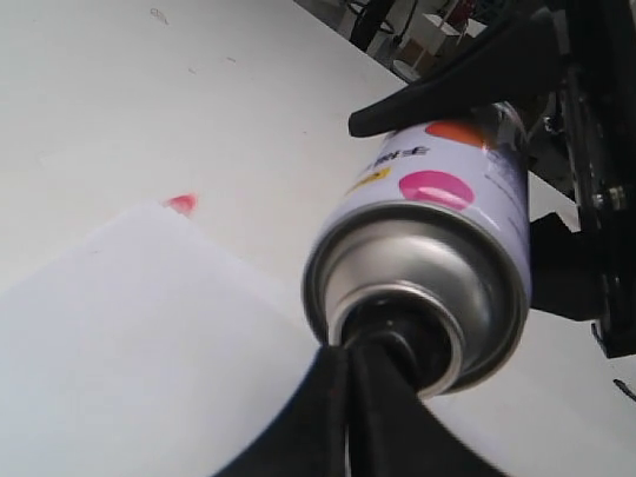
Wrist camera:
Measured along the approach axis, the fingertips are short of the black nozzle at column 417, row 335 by 9 mm.
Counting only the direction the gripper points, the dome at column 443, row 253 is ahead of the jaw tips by 21 mm.
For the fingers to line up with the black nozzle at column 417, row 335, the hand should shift 13 mm to the right.
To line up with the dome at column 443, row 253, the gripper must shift right.
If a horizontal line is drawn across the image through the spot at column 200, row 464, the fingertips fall above it.
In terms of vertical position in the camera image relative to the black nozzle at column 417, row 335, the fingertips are further down.
